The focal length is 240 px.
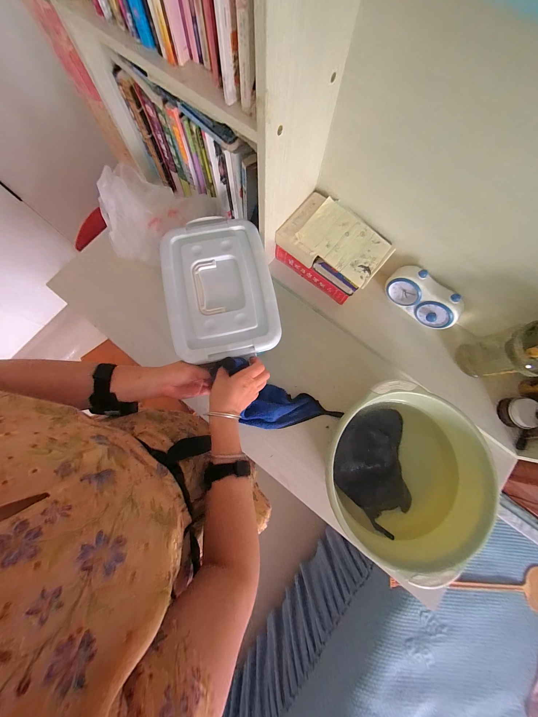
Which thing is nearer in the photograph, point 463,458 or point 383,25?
point 383,25

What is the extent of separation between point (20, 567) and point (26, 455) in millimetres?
83

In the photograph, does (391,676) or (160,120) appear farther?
(391,676)

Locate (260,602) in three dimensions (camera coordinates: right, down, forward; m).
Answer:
(-0.037, 1.103, 1.081)

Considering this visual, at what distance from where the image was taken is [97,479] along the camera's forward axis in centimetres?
22.1

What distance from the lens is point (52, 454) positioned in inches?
8.32

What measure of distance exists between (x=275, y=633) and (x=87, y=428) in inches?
49.68

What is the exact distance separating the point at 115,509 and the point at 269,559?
127.0 cm

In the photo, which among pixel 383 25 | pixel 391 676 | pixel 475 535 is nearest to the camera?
pixel 383 25

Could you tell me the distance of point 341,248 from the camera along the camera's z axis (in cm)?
52.9

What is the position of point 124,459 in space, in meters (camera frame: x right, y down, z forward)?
(-0.150, 0.105, 0.248)

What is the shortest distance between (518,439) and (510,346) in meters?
0.26

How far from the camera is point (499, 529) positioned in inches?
28.75

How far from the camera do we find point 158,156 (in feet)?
1.95

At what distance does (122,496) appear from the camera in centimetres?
21.6

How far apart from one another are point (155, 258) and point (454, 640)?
1295 millimetres

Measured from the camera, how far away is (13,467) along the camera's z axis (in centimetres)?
19.2

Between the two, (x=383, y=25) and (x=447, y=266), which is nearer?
(x=383, y=25)

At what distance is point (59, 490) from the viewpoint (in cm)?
20.4

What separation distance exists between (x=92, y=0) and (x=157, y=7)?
16.8 cm

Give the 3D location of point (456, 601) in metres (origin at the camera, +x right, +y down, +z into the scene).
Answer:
(0.551, 0.715, 0.705)

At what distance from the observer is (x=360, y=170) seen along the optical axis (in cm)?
48.3

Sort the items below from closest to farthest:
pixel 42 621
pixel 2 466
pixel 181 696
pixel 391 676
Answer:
pixel 42 621 < pixel 181 696 < pixel 2 466 < pixel 391 676
